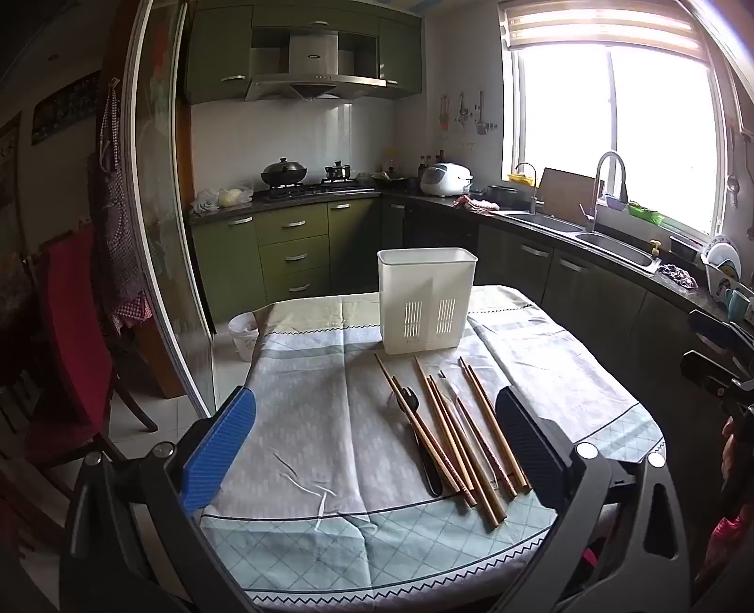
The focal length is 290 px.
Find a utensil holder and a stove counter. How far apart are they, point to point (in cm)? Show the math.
Utensil holder: at (427, 302), depth ≈ 42.5 cm
Stove counter: at (311, 194), depth ≈ 176.5 cm
Difference across the image ≈ 88.9 cm
Depth difference = 176.5 - 42.5 = 134.0 cm
Distance = √(difference across the image² + depth difference²) = √(88.9² + 134.0²) = 160.8 cm
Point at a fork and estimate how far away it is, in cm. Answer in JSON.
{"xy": [410, 401], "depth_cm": 36.0}
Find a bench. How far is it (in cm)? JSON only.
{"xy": [307, 425], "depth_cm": 33.9}
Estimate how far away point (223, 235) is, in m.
1.505
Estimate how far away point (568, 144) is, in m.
1.217
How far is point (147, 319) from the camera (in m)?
1.021
